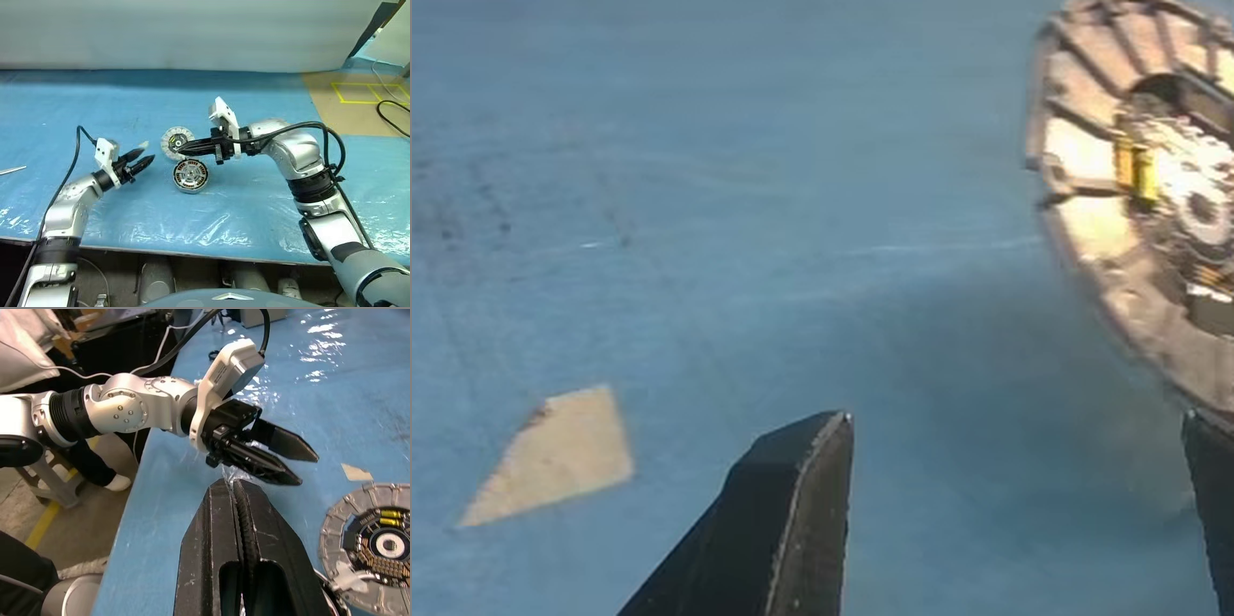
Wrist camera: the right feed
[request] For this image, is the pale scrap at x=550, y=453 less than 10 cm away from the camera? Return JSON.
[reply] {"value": false}
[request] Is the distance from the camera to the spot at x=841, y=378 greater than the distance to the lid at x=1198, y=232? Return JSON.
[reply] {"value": true}
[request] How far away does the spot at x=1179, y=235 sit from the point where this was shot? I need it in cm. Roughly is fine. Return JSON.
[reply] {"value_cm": 15}
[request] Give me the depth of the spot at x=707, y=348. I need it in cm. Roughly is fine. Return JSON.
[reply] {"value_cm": 19}
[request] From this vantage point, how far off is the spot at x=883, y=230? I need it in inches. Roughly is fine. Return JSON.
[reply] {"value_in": 9}
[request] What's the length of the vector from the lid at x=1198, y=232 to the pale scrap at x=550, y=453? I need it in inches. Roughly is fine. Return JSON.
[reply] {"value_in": 5}
